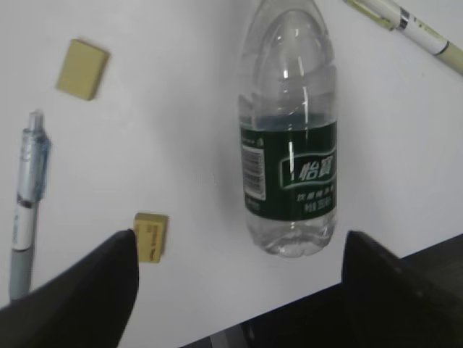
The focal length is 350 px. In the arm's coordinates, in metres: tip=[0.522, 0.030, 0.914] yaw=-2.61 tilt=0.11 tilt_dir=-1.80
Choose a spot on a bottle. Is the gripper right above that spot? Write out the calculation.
Bottle: pixel (288, 117)
Going straight down, the gripper lands at: (221, 150)
Error right in the image ≈ 0.035 m
Error up in the image ≈ 0.032 m
Image right, in the arm's axes = (cos(yaw), sin(yaw)) = (cos(-2.61), sin(-2.61)) = (-0.862, -0.507)
Image up, in the arm's axes = (-sin(yaw), cos(yaw)) = (0.507, -0.862)
Move = error right * image right + error up * image up = 0.035 * (-0.862, -0.507) + 0.032 * (0.507, -0.862) = (-0.014, -0.045) m
Target = tip + move = (0.522, 0.030) + (-0.014, -0.045) = (0.508, -0.015) m
Length of the move = sqrt((-0.014)^2 + (-0.045)^2) = 0.047 m
Lined up (within 0.02 m)? 0.047 >= 0.02, so no
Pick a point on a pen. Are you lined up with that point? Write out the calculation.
Pen: pixel (385, 12)
Going straight down, the gripper lands at: (221, 150)
Error right in the image ≈ 0.107 m
Error up in the image ≈ 0.090 m
Image right, in the arm's axes = (cos(yaw), sin(yaw)) = (cos(-2.61), sin(-2.61)) = (-0.862, -0.507)
Image up, in the arm's axes = (-sin(yaw), cos(yaw)) = (0.507, -0.862)
Move = error right * image right + error up * image up = 0.107 * (-0.862, -0.507) + 0.090 * (0.507, -0.862) = (-0.047, -0.132) m
Target = tip + move = (0.522, 0.030) + (-0.047, -0.132) = (0.475, -0.102) m
Length of the move = sqrt((-0.047)^2 + (-0.132)^2) = 0.140 m
Lined up (within 0.02 m)? 0.140 >= 0.02, so no
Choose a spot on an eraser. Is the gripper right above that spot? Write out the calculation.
Eraser: pixel (85, 61)
Going straight down, the gripper lands at: (221, 150)
Error right in the image ≈ -0.082 m
Error up in the image ≈ 0.060 m
Image right, in the arm's axes = (cos(yaw), sin(yaw)) = (cos(-2.61), sin(-2.61)) = (-0.862, -0.507)
Image up, in the arm's axes = (-sin(yaw), cos(yaw)) = (0.507, -0.862)
Move = error right * image right + error up * image up = -0.082 * (-0.862, -0.507) + 0.060 * (0.507, -0.862) = (0.101, -0.010) m
Target = tip + move = (0.522, 0.030) + (0.101, -0.010) = (0.623, 0.020) m
Length of the move = sqrt(0.101^2 + (-0.010)^2) = 0.101 m
Lined up (within 0.02 m)? 0.101 >= 0.02, so no
